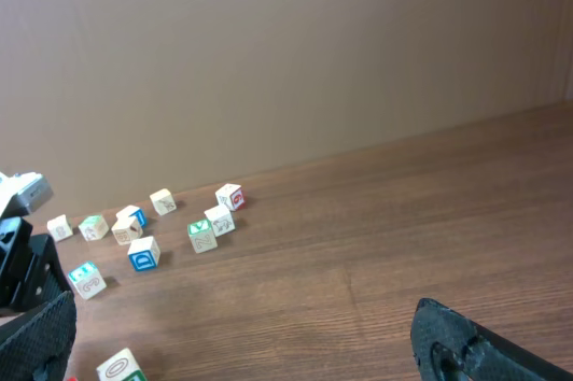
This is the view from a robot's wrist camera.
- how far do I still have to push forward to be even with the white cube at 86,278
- 26.5 centimetres
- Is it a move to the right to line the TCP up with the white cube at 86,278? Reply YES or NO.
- NO
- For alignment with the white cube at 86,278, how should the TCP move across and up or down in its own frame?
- left by 19.3 centimetres and down by 20.6 centimetres
